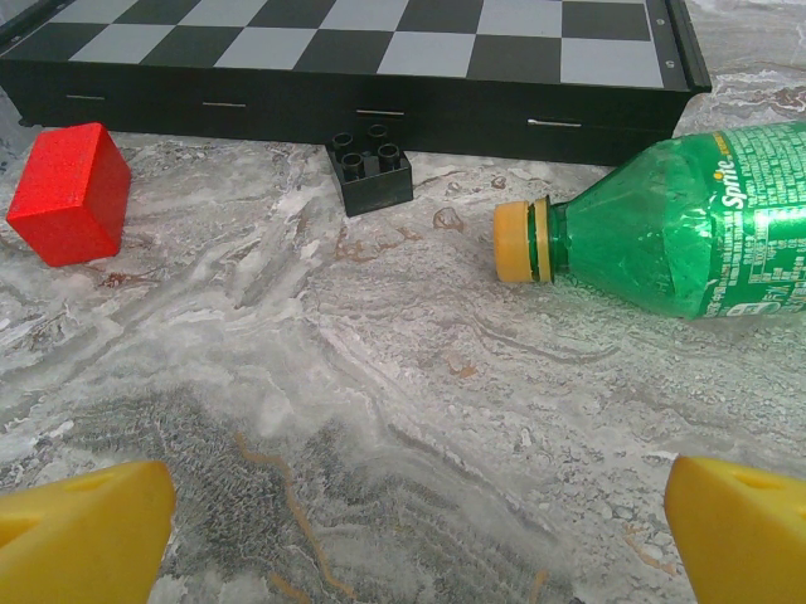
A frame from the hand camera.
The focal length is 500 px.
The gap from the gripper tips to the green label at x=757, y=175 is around 0.129 metres.
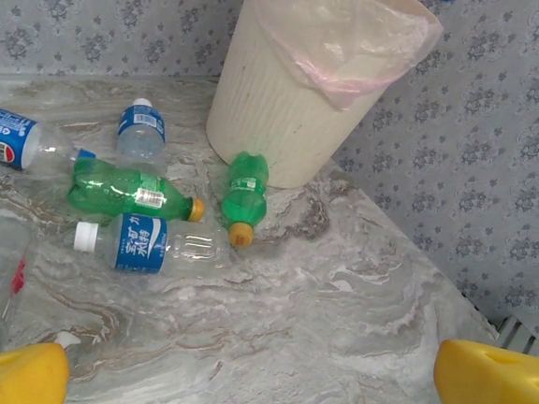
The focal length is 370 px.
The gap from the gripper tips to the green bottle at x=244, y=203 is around 0.390 metres.
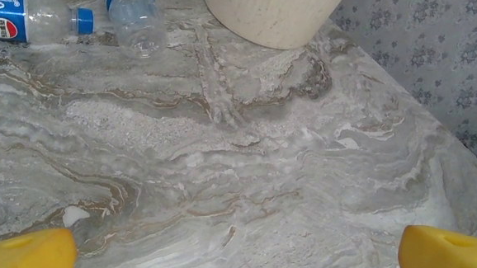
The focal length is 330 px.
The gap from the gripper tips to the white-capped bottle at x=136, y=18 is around 0.368 metres.
